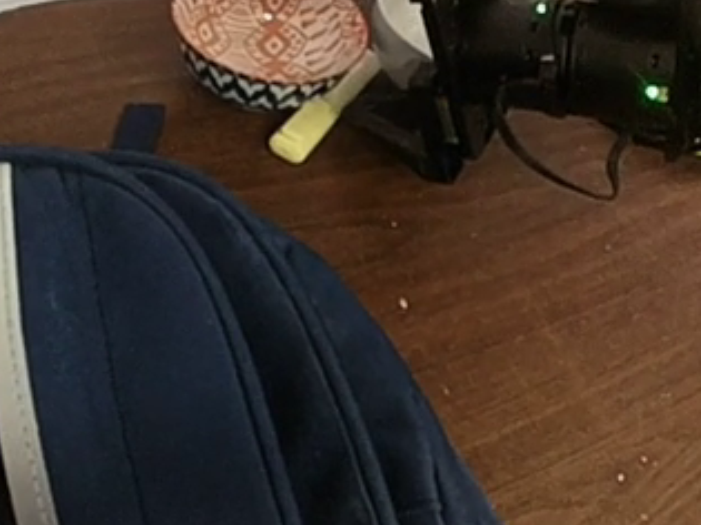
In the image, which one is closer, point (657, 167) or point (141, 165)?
point (141, 165)

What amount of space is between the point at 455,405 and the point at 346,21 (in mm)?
245

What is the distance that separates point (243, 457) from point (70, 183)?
8.4 cm

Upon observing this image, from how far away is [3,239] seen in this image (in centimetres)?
17.1

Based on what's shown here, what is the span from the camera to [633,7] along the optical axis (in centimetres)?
28.3

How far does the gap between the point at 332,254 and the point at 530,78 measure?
5.79 inches

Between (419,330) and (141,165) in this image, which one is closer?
(141,165)

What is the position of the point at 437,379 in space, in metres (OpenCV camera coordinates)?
(0.044, 0.060, 0.380)

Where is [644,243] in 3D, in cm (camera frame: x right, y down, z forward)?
(20.0, -1.4, 48.5)

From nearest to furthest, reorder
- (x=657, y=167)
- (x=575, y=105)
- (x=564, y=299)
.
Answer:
(x=575, y=105)
(x=564, y=299)
(x=657, y=167)

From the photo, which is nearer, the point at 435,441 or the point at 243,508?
the point at 243,508

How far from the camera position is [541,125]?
1.725ft

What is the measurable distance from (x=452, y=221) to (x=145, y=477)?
0.32 m

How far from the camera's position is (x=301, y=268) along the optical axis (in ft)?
0.71

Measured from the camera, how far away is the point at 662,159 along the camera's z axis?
0.55 m

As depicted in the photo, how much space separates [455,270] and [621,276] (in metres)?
0.12

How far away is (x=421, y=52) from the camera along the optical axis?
1.159 ft

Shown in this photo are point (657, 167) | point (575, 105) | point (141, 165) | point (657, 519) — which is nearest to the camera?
point (141, 165)

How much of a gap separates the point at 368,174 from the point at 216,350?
11.29 inches

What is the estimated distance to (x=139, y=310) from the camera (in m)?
0.18

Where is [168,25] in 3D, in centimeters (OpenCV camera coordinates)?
(-12.6, -16.0, 48.4)

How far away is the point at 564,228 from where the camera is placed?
471 mm

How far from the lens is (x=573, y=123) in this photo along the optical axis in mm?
540
